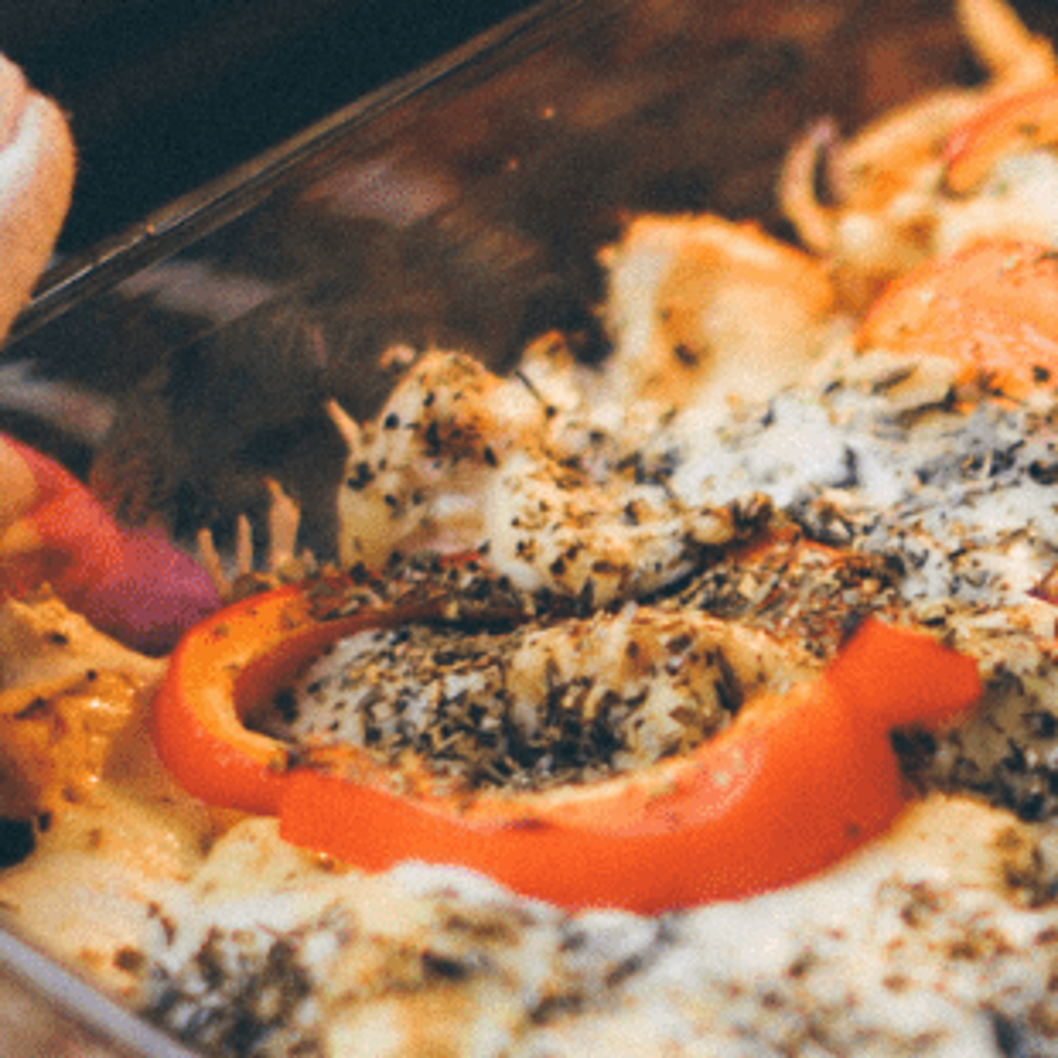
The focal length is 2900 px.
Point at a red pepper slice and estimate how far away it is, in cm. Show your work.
Location: (581, 831)
Opposite edges: (158, 749), (902, 790)
Size in the image = sqrt((902 - 158)**2 + (790 - 749)**2) = 745 px
Real size ~ 7.5 cm
Depth = focal length * real size / size in the image = 2900 * 7.5 / 745 = 29.2 cm
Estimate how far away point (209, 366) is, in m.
0.35
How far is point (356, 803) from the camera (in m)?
0.29
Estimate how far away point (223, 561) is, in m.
0.35
